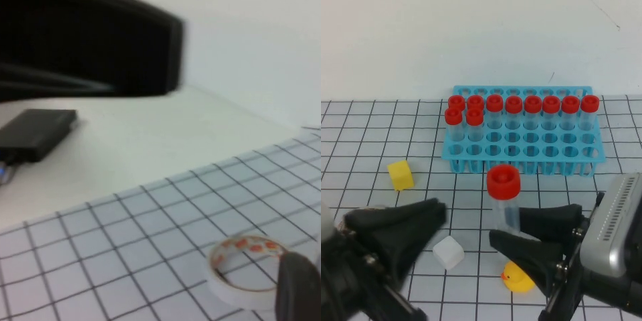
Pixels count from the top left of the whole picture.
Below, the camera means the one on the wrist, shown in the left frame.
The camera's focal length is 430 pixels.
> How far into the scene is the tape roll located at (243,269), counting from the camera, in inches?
17.2
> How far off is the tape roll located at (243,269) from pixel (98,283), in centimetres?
14.8
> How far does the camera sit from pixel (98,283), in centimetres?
43.8
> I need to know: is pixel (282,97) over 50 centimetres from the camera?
yep
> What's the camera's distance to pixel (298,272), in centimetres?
9.8
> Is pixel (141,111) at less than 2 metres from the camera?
yep
